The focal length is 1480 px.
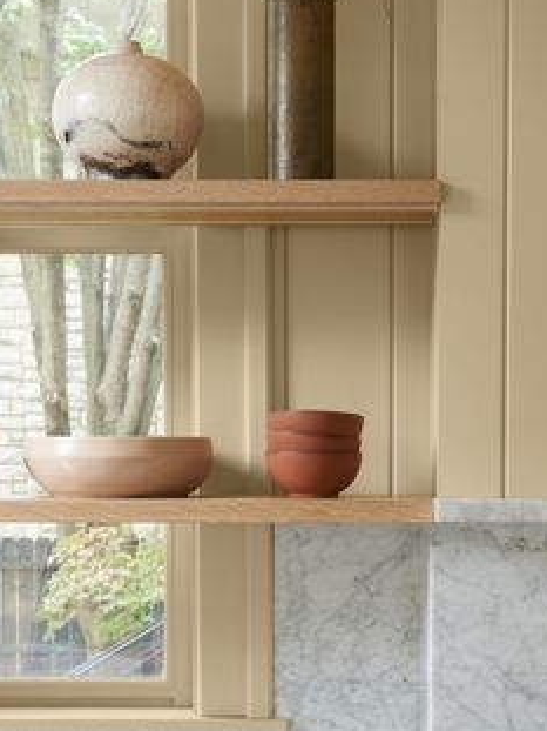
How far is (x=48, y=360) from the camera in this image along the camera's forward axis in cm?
234

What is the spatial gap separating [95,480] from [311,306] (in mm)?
442

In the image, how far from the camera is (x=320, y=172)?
2.07 metres

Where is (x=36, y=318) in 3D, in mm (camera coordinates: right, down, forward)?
(-372, -73, 2345)

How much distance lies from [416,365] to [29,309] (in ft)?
2.03

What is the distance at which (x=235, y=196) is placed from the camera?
1.99 metres

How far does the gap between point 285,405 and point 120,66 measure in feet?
1.81

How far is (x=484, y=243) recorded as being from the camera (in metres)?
2.00

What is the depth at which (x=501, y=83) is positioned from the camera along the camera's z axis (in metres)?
2.00

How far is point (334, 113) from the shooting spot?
2.15 metres

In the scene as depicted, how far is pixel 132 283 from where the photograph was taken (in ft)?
7.66

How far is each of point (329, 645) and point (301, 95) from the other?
81 centimetres

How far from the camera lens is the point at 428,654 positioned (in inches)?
83.8

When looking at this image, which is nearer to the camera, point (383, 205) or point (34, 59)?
point (383, 205)

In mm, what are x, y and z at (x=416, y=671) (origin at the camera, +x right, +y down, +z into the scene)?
(217, 463, 2218)

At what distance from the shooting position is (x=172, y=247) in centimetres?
229

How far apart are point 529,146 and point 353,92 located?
33 cm

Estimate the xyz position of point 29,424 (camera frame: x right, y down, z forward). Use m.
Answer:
(-0.38, 0.09, 2.34)

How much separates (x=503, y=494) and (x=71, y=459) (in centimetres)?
59
